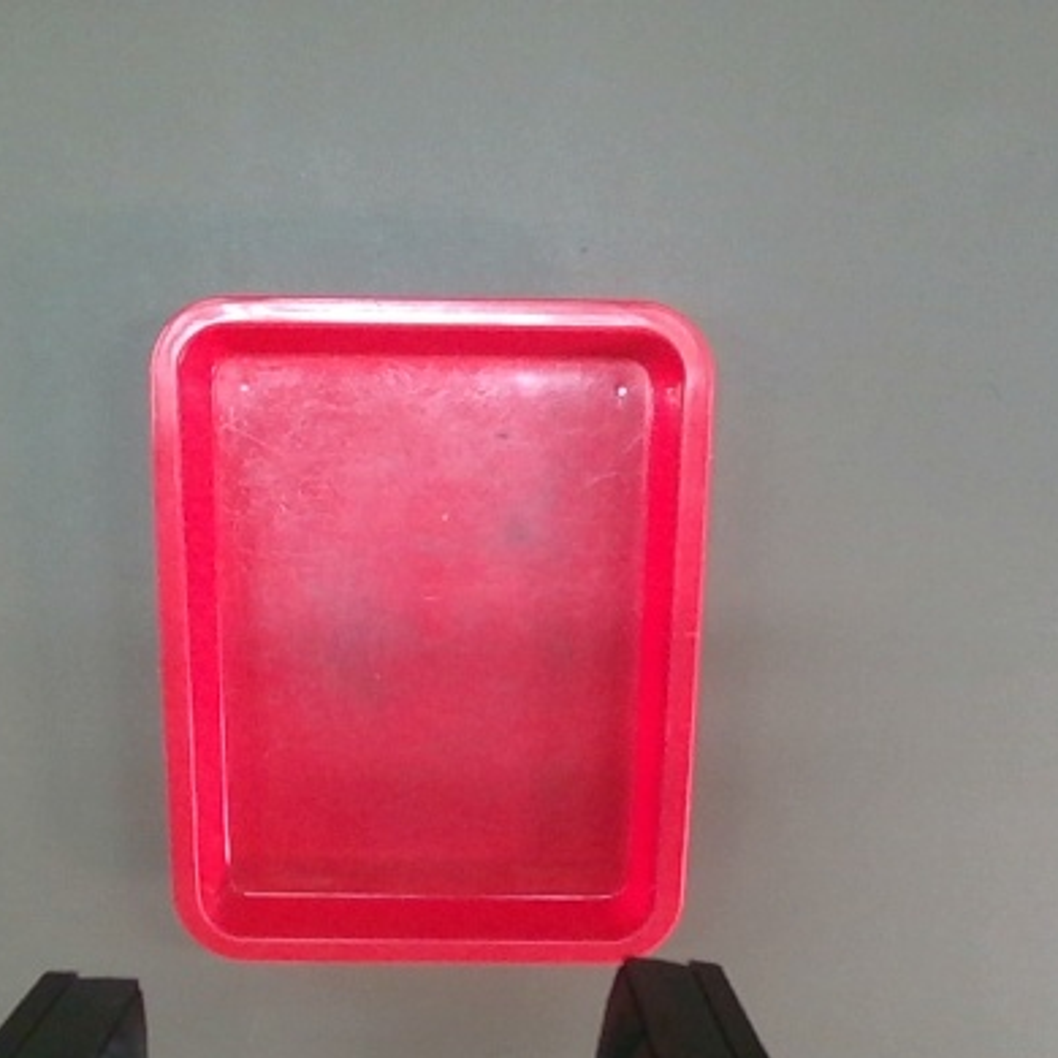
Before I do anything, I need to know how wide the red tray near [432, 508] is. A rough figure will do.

26 cm.

